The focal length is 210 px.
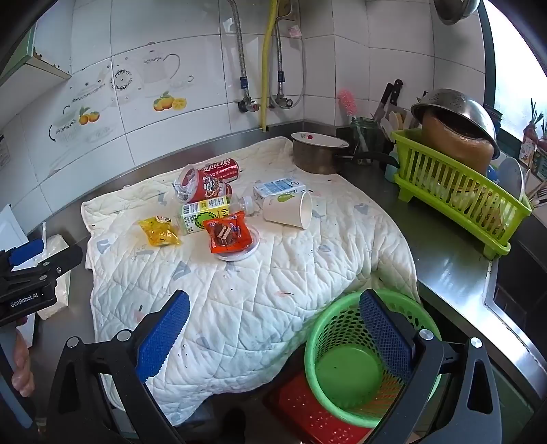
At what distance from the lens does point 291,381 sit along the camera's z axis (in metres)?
0.440

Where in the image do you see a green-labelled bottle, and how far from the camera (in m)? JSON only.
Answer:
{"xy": [205, 215], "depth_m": 0.412}

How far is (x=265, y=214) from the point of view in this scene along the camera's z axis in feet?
1.384

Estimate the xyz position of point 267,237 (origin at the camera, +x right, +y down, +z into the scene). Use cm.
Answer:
(-1.0, 1.0, 41.1)

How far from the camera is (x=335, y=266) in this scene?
13.57 inches

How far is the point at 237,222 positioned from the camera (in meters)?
0.380

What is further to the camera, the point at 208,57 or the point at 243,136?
the point at 243,136

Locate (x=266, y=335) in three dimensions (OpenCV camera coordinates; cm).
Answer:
(-1.0, 14.7, 27.5)

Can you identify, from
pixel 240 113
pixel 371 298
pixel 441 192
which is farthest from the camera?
pixel 240 113

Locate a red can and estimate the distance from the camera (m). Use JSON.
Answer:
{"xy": [222, 169], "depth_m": 0.552}

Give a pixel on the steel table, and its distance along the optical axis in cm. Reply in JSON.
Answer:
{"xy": [444, 259], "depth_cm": 33.7}

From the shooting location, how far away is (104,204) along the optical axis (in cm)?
44.9

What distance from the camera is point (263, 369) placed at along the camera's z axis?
32.5 centimetres

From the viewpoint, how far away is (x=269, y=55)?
513 mm

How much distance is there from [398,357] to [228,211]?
397 millimetres

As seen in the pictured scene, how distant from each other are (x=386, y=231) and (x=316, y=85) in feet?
1.944

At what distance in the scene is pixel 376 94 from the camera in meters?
0.646

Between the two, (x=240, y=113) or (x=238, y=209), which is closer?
(x=238, y=209)

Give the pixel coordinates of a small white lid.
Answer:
(255,243)

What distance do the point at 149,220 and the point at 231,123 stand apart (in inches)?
16.67

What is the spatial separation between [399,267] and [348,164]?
465 millimetres

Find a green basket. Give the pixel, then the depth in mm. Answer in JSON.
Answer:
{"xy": [314, 342], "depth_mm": 311}

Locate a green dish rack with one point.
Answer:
(454,198)
